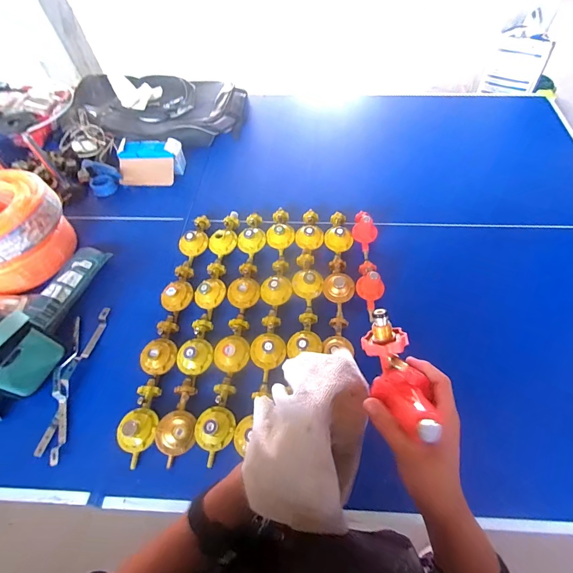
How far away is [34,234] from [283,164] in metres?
0.774

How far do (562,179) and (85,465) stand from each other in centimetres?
167.7

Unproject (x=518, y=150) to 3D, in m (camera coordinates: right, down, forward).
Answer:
(0.943, -0.553, 1.304)

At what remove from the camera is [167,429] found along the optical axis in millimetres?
735

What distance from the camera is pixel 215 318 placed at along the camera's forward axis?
0.922 metres

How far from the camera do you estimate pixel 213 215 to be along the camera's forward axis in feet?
3.847

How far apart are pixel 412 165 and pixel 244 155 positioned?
0.632 m

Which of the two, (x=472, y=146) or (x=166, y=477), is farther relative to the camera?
(x=472, y=146)

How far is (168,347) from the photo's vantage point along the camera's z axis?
844mm

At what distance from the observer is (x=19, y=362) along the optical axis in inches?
30.51

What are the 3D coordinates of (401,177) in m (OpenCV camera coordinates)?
(0.414, -0.392, 1.180)

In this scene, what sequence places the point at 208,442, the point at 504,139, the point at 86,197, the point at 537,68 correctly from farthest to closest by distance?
the point at 537,68 → the point at 504,139 → the point at 86,197 → the point at 208,442

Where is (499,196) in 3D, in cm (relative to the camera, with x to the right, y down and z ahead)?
(75.0, -31.6, 113.6)

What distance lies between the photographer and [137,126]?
131.5 centimetres

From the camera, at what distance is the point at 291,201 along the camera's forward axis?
1142 millimetres

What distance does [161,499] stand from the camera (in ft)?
2.377

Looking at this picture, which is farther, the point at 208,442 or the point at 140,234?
the point at 140,234

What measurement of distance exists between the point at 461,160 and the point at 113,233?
130.0 centimetres

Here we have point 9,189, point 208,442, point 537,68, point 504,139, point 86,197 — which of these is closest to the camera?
point 208,442

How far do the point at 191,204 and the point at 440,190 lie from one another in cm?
87.1

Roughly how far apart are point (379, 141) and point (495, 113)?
57.3 centimetres

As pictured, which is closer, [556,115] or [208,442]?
[208,442]

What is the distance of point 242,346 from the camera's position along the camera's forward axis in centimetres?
83.1
